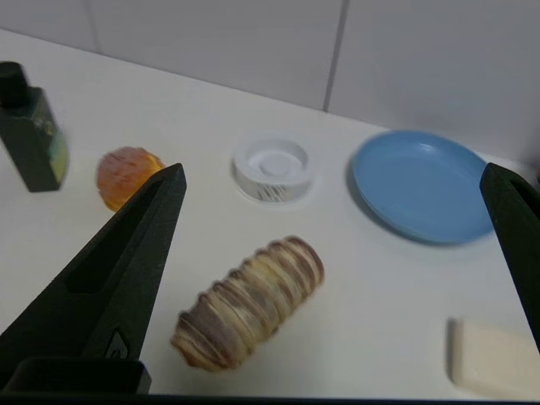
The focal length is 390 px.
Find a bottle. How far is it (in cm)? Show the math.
Position in the image: (22, 117)
Edge pixels: (1, 139), (50, 110)
Span in the image = √((50 − 1)² + (139 − 110)²) = 57 px
Actual span ≈ 5.5 cm
Depth = focal length × actual span / span in the image = 390 × 5.5 / 57 = 37.6 cm
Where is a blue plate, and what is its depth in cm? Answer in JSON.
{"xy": [418, 172], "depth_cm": 53.1}
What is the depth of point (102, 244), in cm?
8.4
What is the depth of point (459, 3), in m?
0.465
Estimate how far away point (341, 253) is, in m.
0.425
